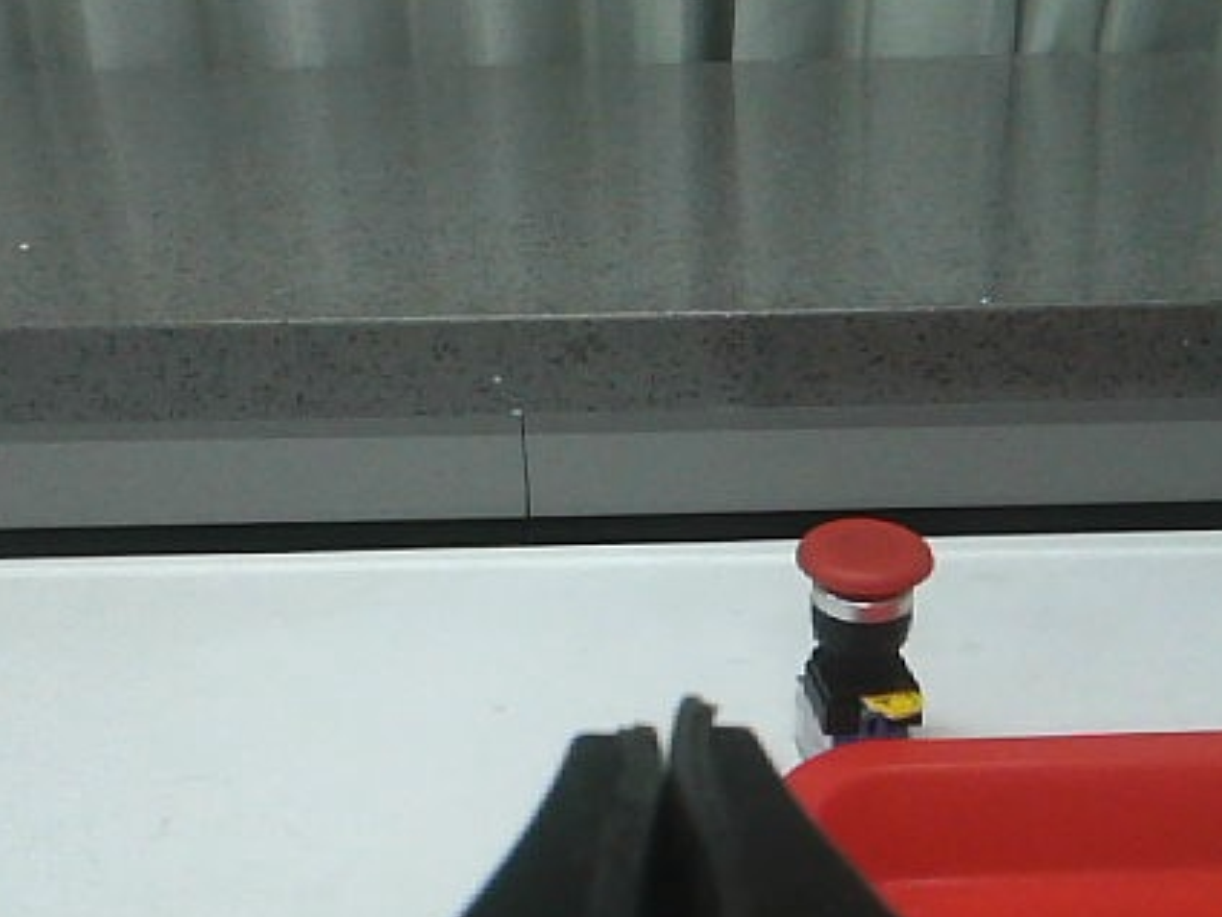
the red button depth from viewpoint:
390 mm
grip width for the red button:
36 mm
